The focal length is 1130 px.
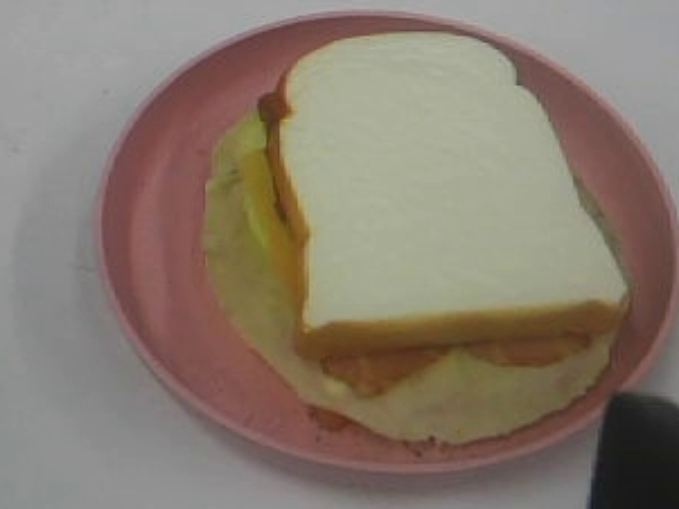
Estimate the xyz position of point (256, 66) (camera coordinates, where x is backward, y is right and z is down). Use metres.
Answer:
(-0.459, -0.034, -0.077)

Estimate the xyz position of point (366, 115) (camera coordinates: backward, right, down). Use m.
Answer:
(-0.406, 0.010, -0.050)

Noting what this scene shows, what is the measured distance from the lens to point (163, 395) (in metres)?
0.393

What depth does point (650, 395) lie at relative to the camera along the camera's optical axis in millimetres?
408

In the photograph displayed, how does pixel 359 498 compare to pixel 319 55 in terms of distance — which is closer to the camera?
pixel 359 498

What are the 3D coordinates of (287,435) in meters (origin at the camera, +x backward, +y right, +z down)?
(-0.382, -0.018, 0.061)

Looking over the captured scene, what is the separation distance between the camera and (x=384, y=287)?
36.6 cm

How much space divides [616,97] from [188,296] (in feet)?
0.688

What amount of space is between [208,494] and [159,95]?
155 millimetres

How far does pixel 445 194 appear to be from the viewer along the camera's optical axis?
389 mm

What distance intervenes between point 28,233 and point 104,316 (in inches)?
1.98

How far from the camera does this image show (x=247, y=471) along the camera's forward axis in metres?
0.378

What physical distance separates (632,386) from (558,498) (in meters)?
0.044

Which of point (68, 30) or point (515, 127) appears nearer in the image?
point (515, 127)

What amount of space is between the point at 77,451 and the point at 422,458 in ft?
0.377

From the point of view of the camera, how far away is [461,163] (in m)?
0.397

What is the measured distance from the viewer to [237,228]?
0.408 metres

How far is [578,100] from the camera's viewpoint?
0.450 m

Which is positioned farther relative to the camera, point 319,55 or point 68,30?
point 68,30

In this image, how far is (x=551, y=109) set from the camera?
1.483 ft

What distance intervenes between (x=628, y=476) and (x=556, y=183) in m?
0.290

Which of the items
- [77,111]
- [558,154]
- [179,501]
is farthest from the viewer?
[77,111]

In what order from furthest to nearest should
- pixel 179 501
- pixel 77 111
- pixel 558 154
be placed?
1. pixel 77 111
2. pixel 558 154
3. pixel 179 501
